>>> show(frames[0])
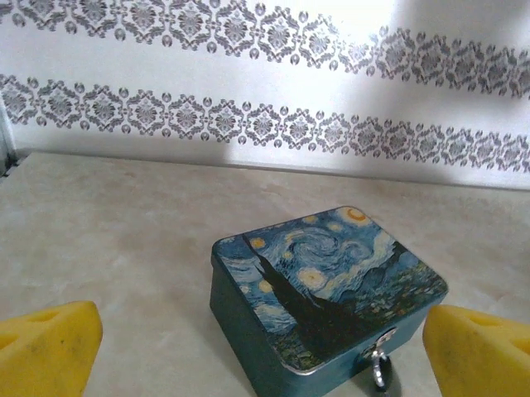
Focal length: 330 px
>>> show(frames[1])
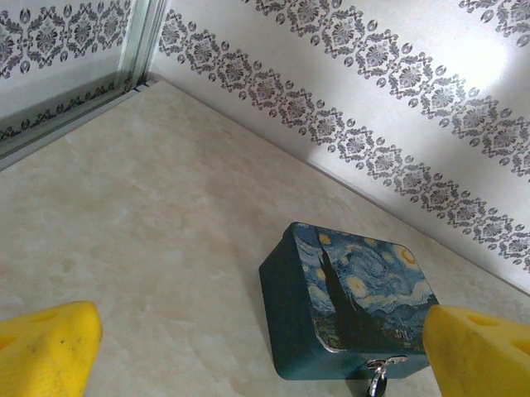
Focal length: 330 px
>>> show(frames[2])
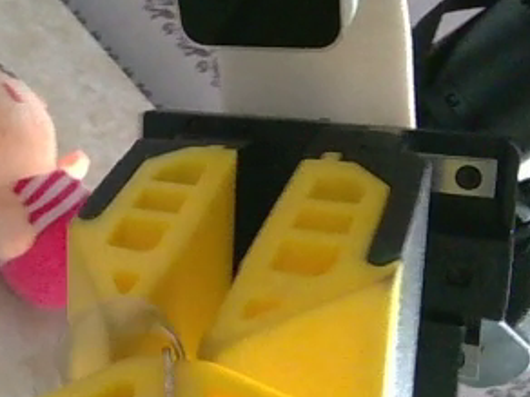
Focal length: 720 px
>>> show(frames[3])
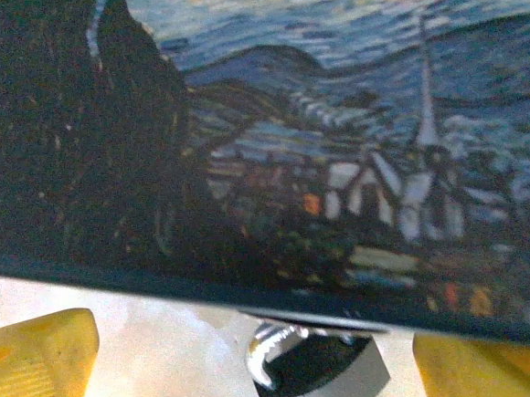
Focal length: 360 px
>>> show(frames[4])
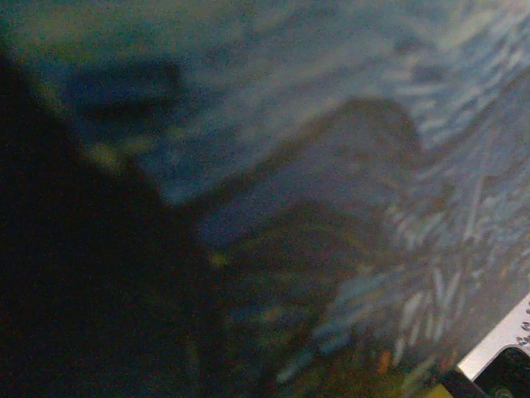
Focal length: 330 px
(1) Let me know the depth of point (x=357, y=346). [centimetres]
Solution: 7.3 centimetres.
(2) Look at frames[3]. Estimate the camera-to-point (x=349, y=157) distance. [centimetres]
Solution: 5.0 centimetres.
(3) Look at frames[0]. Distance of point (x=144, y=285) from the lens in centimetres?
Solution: 32.0 centimetres.
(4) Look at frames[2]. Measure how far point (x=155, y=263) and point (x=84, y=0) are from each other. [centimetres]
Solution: 76.2 centimetres.
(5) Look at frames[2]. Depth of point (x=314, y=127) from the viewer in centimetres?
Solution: 17.5 centimetres.
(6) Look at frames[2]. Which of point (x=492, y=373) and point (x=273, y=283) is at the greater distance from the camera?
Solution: Point (x=492, y=373).
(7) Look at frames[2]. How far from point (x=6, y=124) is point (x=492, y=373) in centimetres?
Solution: 28.7 centimetres.
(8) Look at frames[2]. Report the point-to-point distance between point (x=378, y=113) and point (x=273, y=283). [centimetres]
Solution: 7.9 centimetres.
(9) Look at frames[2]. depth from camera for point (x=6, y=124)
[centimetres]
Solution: 40.8 centimetres.
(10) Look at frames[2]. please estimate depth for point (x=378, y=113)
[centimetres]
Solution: 18.6 centimetres.
